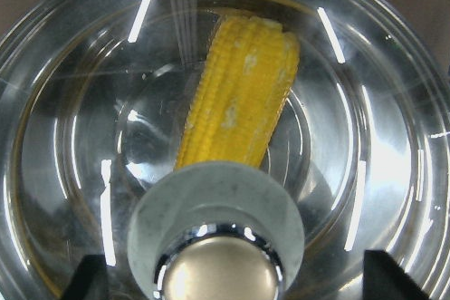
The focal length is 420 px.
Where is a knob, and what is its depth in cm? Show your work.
Position in the image: (217, 277)
Edge pixels: (159, 280), (282, 280)
Size in pixels = 282 − 159 = 123 px
Real size ≈ 4.1 cm
Distance from the camera = focal length × real size / size in pixels = 420 × 4.1 / 123 = 14.0 cm
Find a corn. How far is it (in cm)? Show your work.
Position in the image: (239, 100)
Edge pixels: (197, 86), (280, 113)
Size in pixels = √((280 − 197)² + (113 − 86)²) = 87 px
Real size ≈ 4.9 cm
Distance from the camera = focal length × real size / size in pixels = 420 × 4.9 / 87 = 23.7 cm
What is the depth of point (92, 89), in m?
0.260
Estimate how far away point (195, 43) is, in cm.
26.1
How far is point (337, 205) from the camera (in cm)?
28.7
